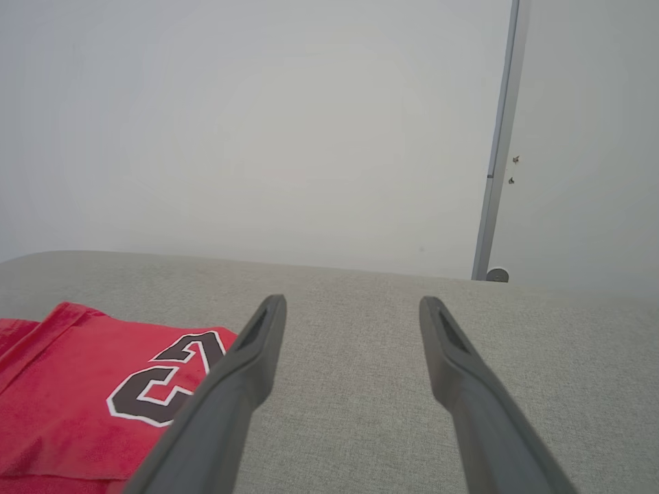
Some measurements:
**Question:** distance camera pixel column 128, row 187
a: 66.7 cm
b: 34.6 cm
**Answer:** a

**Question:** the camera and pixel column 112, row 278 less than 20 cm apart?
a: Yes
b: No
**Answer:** b

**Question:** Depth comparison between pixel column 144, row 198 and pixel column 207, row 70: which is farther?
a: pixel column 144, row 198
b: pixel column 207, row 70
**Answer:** a

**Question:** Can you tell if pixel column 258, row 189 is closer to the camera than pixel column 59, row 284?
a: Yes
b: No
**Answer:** b

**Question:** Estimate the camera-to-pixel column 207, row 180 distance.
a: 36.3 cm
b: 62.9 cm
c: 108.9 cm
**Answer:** b

